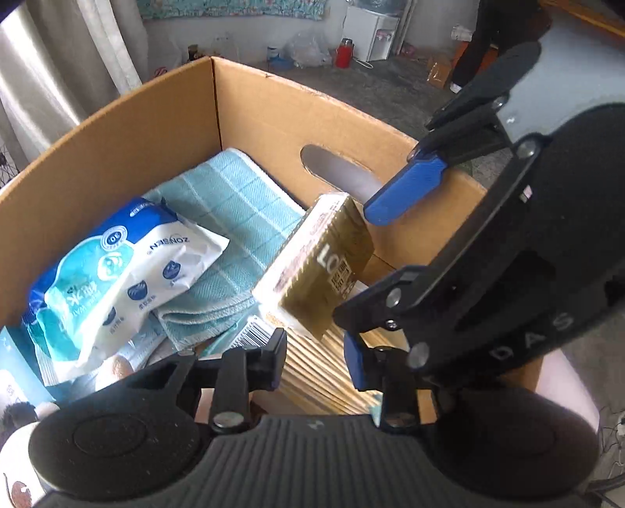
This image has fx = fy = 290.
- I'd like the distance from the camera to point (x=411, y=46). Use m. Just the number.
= 1.661
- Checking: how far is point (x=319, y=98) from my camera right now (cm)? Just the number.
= 17.0
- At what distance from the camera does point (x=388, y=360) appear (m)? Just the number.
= 0.090
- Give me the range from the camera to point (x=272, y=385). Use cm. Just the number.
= 9.6
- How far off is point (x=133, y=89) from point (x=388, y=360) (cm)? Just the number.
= 76.7
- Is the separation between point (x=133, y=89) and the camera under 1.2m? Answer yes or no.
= yes
